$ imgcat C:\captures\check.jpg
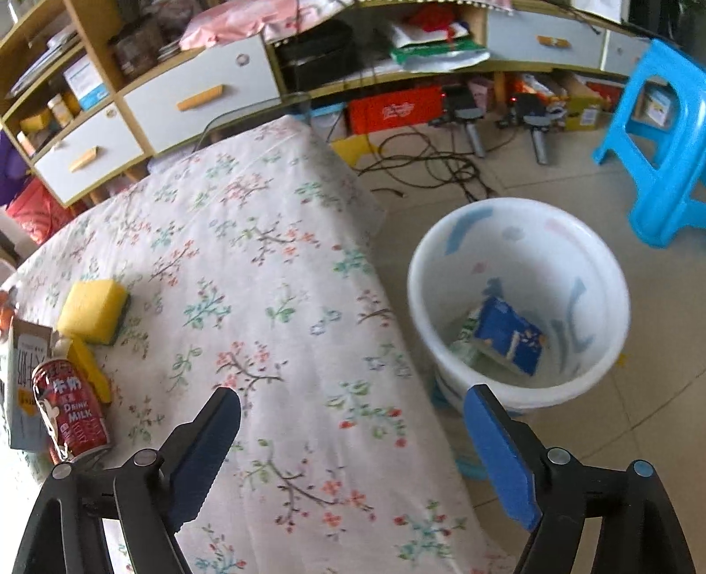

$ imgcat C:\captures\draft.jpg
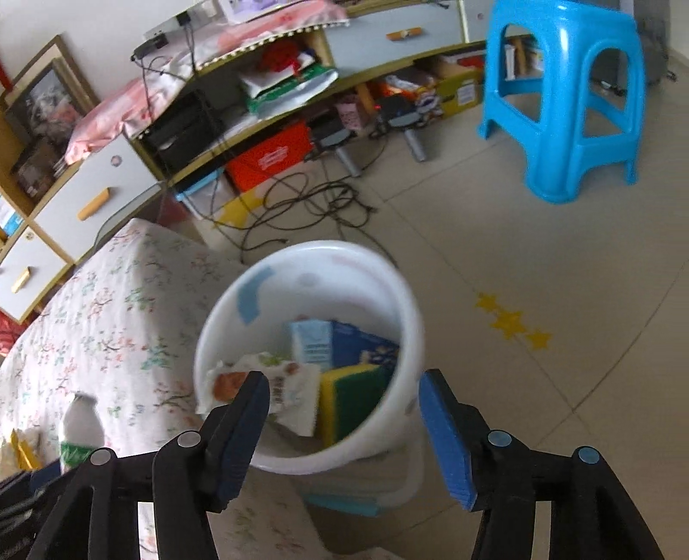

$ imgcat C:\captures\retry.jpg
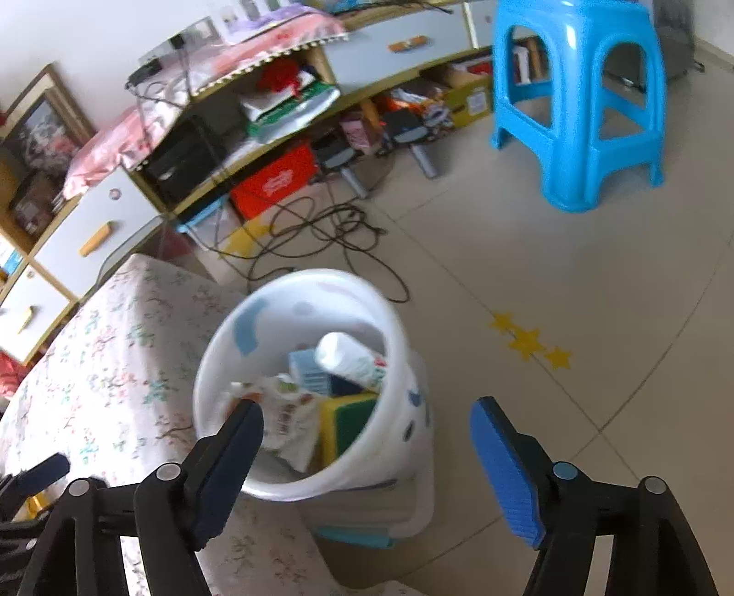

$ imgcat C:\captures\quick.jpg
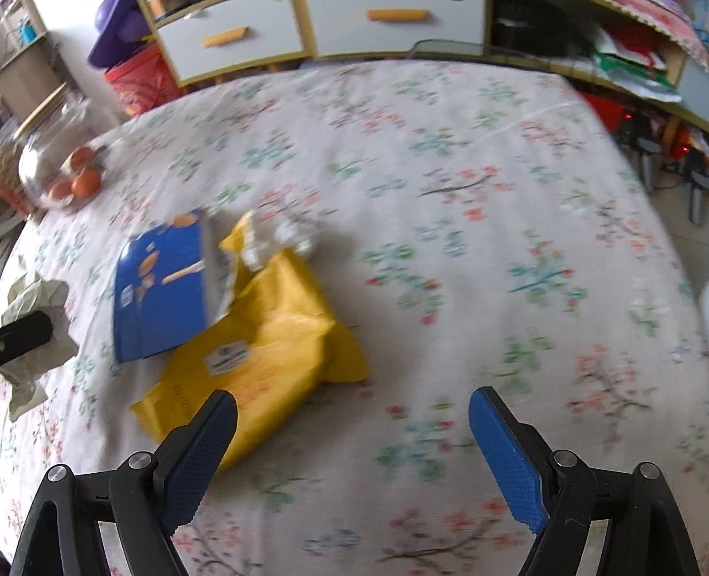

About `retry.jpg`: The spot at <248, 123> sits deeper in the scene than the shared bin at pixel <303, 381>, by 40.3 centimetres.
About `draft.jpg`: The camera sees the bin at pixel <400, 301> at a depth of 20.4 centimetres.
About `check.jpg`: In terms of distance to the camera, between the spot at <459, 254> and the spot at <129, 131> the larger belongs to the spot at <129, 131>.
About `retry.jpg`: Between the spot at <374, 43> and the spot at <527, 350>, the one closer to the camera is the spot at <527, 350>.
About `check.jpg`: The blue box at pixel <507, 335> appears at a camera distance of 30.3 centimetres.
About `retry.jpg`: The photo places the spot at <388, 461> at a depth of 23.4 centimetres.
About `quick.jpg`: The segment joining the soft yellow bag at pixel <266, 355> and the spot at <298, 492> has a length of 6.0 centimetres.
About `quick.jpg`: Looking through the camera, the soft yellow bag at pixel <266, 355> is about 12.6 centimetres away.
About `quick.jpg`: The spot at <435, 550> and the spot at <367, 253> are 14.1 centimetres apart.
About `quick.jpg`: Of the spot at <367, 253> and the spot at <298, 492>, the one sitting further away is the spot at <367, 253>.
